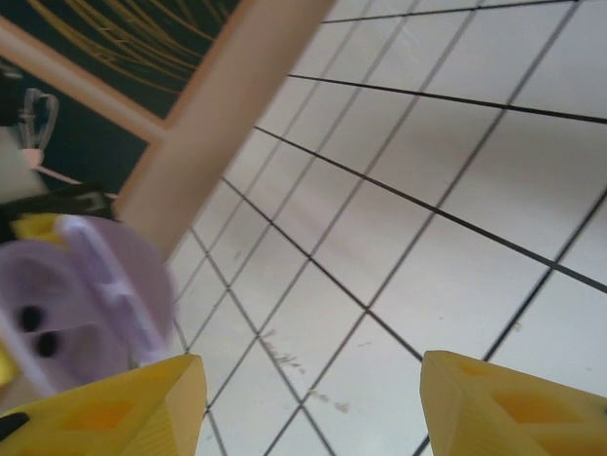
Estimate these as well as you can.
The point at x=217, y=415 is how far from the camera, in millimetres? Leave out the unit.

400

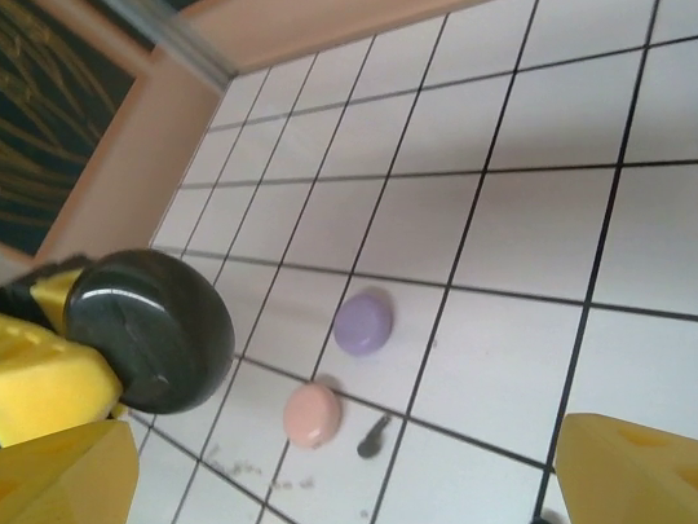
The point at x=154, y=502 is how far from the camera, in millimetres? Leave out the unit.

483

